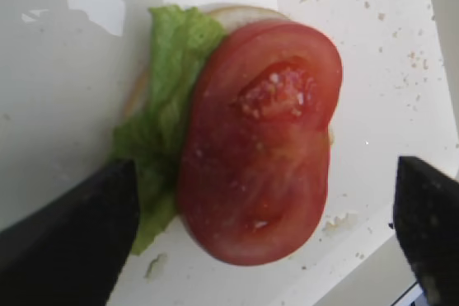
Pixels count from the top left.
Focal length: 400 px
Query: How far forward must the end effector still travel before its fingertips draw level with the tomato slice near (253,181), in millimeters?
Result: roughly 20 millimeters
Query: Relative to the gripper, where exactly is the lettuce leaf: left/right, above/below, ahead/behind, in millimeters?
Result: left: 25 millimeters, up: 41 millimeters, forward: 19 millimeters
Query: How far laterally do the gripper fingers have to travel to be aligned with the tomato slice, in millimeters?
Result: left: 5 millimeters
